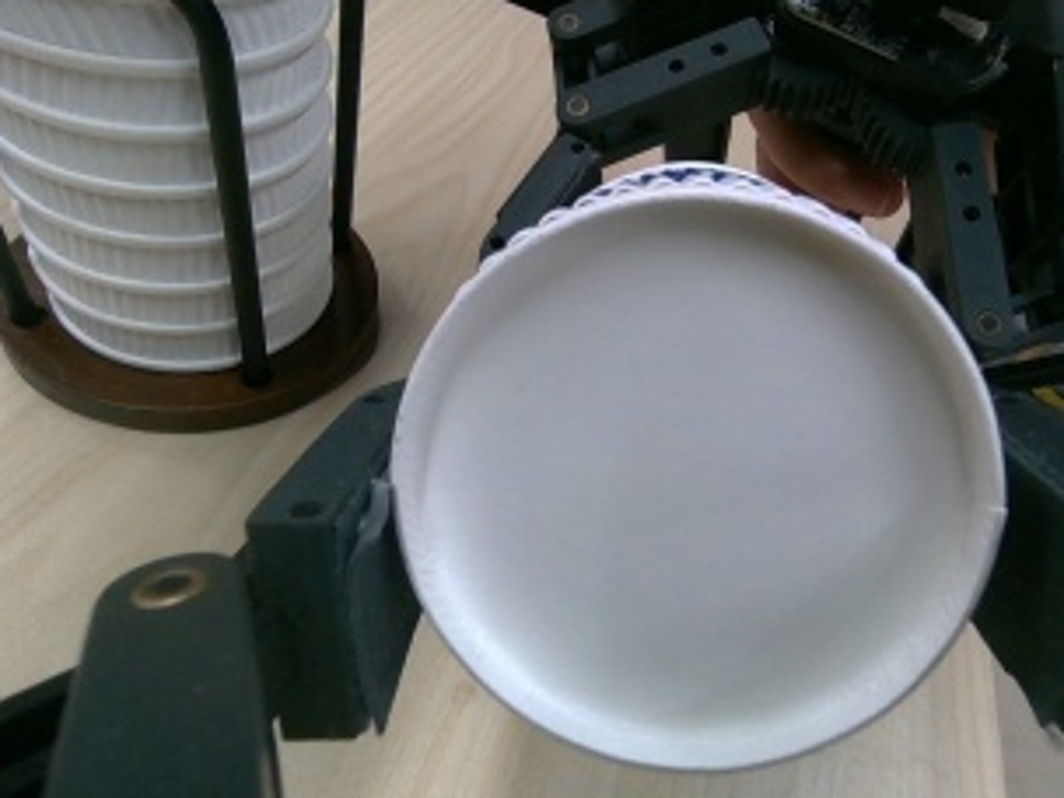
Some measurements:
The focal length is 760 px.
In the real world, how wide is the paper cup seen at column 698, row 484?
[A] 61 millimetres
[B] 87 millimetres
[A]
